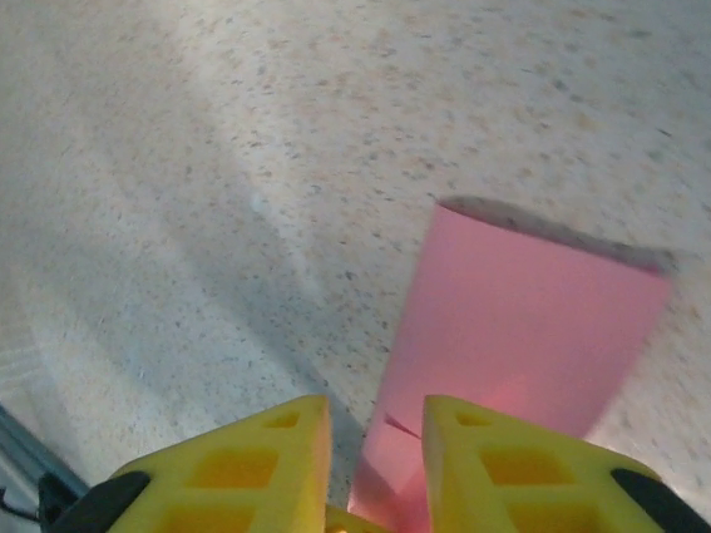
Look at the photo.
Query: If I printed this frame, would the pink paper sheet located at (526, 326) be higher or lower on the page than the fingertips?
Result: Higher.
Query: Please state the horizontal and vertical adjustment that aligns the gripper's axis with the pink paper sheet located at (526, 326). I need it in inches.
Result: 2.3 in right, 1.7 in down.
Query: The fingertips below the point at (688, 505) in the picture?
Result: No.
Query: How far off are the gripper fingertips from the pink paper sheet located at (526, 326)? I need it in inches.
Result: 4.5 in.
